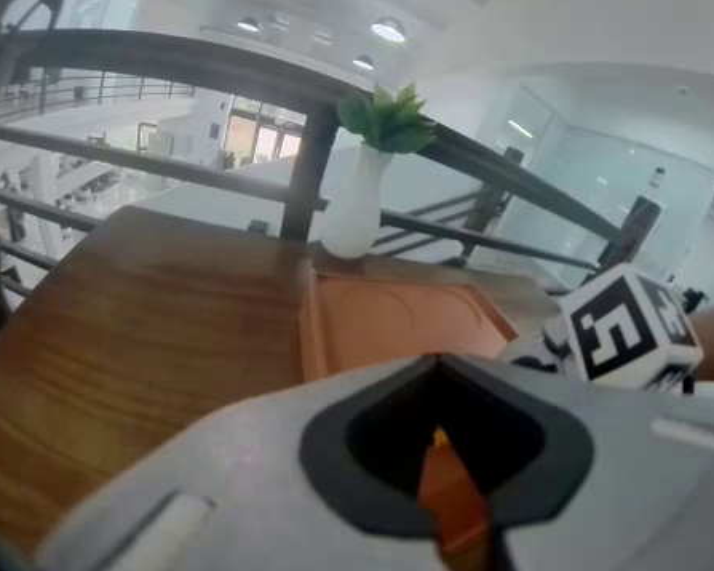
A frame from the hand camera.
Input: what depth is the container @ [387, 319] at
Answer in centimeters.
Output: About 25.5 cm.
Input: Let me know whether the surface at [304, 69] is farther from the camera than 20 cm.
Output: Yes.
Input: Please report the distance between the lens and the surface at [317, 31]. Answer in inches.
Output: About 153.9 in.
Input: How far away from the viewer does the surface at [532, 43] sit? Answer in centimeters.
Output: About 122.4 cm.
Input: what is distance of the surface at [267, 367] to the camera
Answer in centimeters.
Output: About 25.8 cm.
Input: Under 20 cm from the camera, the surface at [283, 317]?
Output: No.
